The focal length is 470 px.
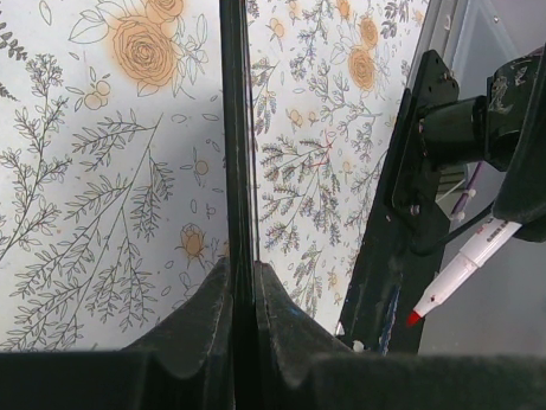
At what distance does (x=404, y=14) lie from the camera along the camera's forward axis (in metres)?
0.484

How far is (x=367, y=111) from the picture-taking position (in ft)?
1.390

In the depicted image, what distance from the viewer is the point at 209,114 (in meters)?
0.301

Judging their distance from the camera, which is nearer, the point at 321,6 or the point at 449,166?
the point at 321,6

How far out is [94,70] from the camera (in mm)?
250

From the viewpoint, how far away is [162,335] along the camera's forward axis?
0.085 m

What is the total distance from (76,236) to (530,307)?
640 millimetres

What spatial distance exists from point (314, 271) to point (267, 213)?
6.4cm

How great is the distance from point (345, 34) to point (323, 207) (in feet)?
0.518

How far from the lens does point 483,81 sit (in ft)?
2.006

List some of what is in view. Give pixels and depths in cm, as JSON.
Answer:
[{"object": "flowered tabletop", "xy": [34, 162], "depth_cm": 22.4}, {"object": "whiteboard", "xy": [236, 103], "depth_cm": 10.9}]

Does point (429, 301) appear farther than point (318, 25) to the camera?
No

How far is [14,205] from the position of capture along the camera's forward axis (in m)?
0.216

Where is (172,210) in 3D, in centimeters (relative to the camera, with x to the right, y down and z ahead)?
(-6.0, 0.3, 27.6)

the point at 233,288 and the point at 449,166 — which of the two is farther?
the point at 449,166

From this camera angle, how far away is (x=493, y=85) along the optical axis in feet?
1.355

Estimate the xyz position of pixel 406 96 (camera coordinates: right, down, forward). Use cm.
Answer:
(13.4, -10.8, 47.3)

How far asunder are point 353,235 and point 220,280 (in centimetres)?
28.6
